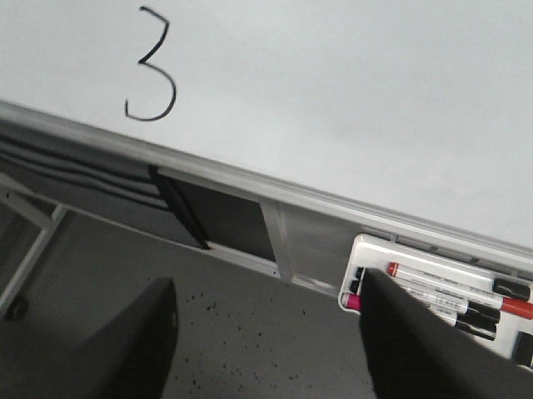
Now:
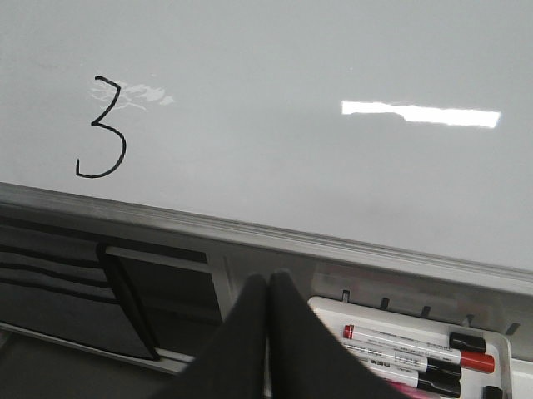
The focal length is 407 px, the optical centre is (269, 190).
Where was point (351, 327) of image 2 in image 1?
[396, 265]
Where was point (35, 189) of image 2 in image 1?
[85, 125]
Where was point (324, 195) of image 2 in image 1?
[392, 169]
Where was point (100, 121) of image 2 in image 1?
[148, 60]
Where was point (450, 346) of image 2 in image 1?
[494, 291]
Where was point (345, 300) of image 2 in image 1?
[393, 240]
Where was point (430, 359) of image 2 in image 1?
[471, 303]
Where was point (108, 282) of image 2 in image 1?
[161, 195]
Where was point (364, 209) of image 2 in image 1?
[435, 188]
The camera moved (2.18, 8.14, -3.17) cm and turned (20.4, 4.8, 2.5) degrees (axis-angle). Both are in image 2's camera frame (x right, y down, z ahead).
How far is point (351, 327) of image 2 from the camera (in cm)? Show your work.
Same point in image 1: (396, 265)
Lens distortion: small
Corrected for the turn = (396, 265) rotated by (-20.4, -4.8, -2.5) degrees = (381, 423)
Shift in y = 423 − 327 = 96 px
Pixels from centre = 423 − 190 = 233 px
Depth = (focal length × move down − pixels from centre × move ahead) ÷ shift = (407 × 8.14 − 233 × (-3.17)) ÷ 96 = (3312.98 − (-738.61)) ÷ 96 = 4051.59 ÷ 96 = 42.2 cm
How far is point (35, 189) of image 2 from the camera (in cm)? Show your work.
Same point in image 1: (85, 125)
Lens distortion: small
Corrected for the turn = (85, 125) rotated by (-20.4, -4.8, -2.5) degrees = (40, 281)
Shift in y = 281 − 189 = 92 px
Pixels from centre = 281 − 190 = 91 px
Depth = (focal length × move down − pixels from centre × move ahead) ÷ shift = (407 × 8.14 − 91 × (-3.17)) ÷ 92 = (3312.98 − (-288.47)) ÷ 92 = 3601.45 ÷ 92 = 39.1 cm
